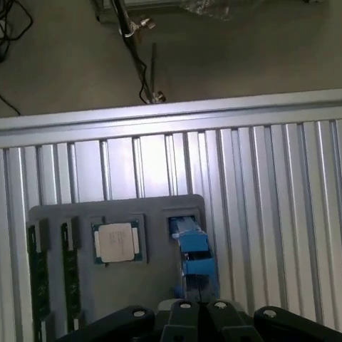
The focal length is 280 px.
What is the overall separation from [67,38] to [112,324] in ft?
4.40

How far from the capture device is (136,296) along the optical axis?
0.32 m

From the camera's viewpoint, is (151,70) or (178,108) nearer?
(178,108)

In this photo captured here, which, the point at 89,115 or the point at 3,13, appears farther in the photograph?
the point at 3,13

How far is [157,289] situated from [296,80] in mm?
1136

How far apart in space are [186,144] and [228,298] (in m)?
0.19

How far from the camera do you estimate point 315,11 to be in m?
1.20

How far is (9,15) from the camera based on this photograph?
1.21 m

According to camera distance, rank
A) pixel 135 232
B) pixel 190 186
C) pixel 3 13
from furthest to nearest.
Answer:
pixel 3 13 > pixel 190 186 > pixel 135 232

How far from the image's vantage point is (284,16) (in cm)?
120.0

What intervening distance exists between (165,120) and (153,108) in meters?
0.02

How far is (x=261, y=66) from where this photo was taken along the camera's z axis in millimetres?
1180

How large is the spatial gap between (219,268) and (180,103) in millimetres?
201

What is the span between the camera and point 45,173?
0.34 meters

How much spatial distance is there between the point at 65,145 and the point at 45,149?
0.02m

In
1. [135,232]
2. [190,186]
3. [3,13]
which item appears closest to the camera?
[135,232]

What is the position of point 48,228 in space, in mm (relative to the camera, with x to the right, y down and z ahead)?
(-142, 67, 323)

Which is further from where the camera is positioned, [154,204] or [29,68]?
[29,68]

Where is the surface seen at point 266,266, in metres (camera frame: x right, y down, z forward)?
(0.114, 0.113, 0.328)

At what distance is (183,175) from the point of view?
0.33 m

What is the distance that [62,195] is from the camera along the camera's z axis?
1.099ft

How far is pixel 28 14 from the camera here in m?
1.21

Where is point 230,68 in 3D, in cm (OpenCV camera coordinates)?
(25.1, -43.1, 117.9)
